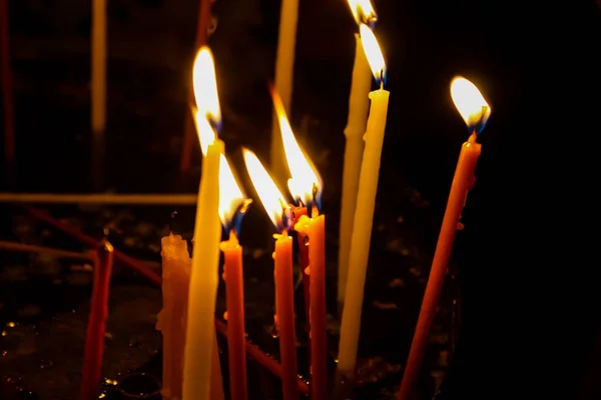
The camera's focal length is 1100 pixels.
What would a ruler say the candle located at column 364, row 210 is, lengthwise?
0.164 metres

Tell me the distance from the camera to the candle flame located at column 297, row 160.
0.485 metres

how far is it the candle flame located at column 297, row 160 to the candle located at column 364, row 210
0.051 metres

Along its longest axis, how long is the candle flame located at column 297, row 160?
0.056 metres

